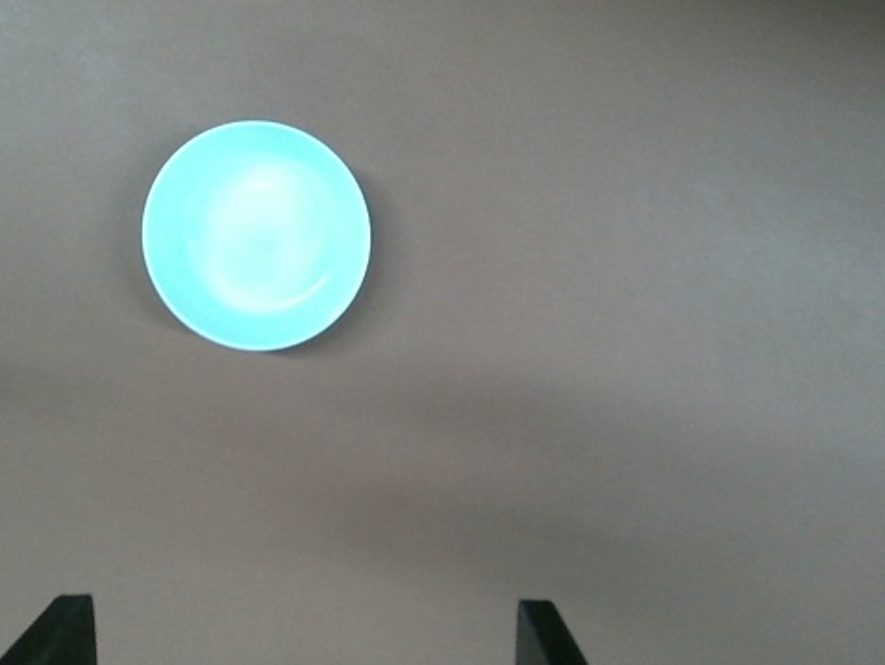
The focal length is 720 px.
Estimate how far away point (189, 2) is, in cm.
39.4
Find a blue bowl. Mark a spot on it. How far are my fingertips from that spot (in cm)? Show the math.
Where the fingertips would meet: pixel (312, 615), depth ≈ 16.4 cm
Blue bowl: pixel (258, 236), depth ≈ 40.9 cm
Ahead = object depth - fingertip depth = 40.9 - 16.4 = 24.5 cm
Right of the fingertips ≈ -4.7 cm
Down from the fingertips ≈ -12.7 cm
Distance = sqrt(ahead^2 + right^2 + down^2) = sqrt(24.5^2 + (-4.7)^2 + (-12.7)^2) = 28.0 cm
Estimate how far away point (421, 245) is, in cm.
42.4
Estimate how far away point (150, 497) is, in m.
0.446
